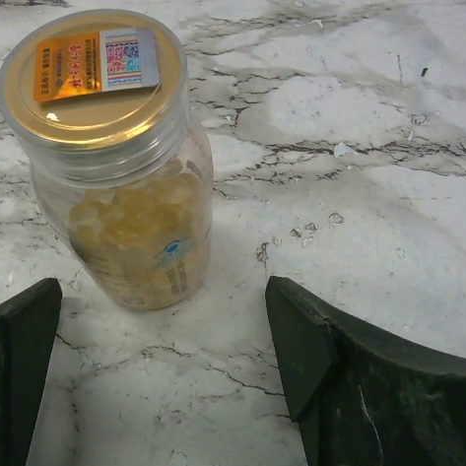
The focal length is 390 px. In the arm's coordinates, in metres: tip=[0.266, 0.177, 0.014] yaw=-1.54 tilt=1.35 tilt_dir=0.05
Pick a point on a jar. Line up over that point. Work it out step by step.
Jar: at (121, 158)
Where the gripper would land: (163, 285)
Error right in the picture: about 0.002 m
Error up in the picture: about -0.003 m
Picture right, in the arm's axes = (cos(yaw), sin(yaw)) = (cos(-1.54), sin(-1.54)) = (0.031, -1.000)
Picture up, in the arm's axes = (-sin(yaw), cos(yaw)) = (1.000, 0.031)
Move = error right * picture right + error up * picture up = 0.002 * (0.031, -1.000) + (-0.003) * (1.000, 0.031) = (-0.003, -0.002) m
New position = tip + move = (0.266, 0.177) + (-0.003, -0.002) = (0.263, 0.175) m
Distance to move = sqrt((-0.003)^2 + (-0.002)^2) = 0.004 m
Lined up before the move (within 0.02 m)? 0.004 < 0.02, so yes
